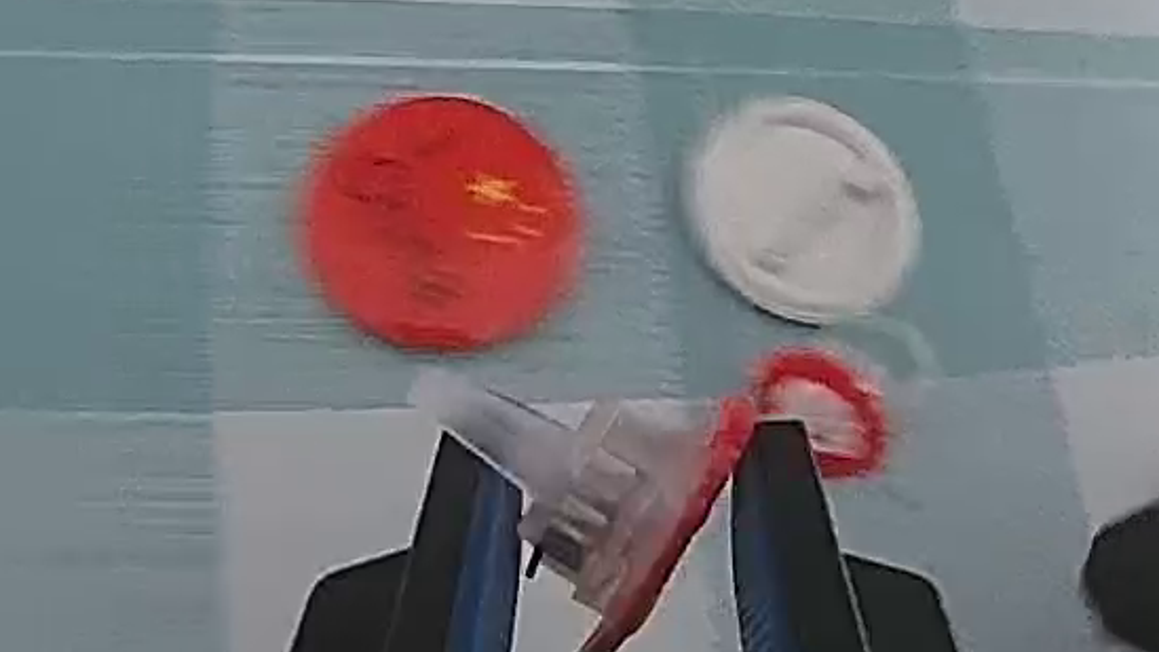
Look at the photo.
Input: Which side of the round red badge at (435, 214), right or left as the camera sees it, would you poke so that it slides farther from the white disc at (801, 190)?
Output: Right.
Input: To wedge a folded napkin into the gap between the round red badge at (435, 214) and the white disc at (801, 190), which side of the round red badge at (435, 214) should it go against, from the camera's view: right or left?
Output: Right.
